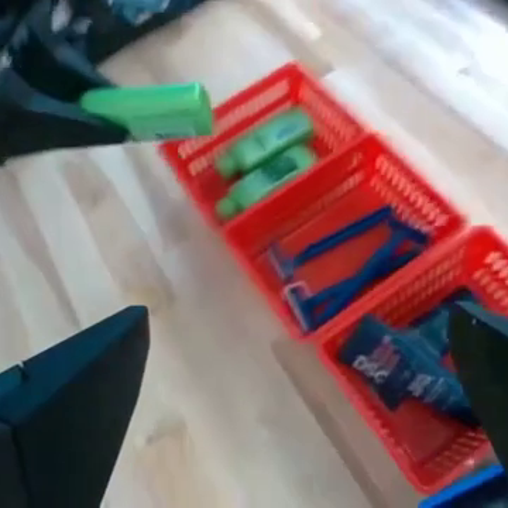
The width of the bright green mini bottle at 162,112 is 3 cm.
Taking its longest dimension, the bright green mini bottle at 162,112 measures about 7 cm.
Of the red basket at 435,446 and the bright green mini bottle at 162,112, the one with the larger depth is the red basket.
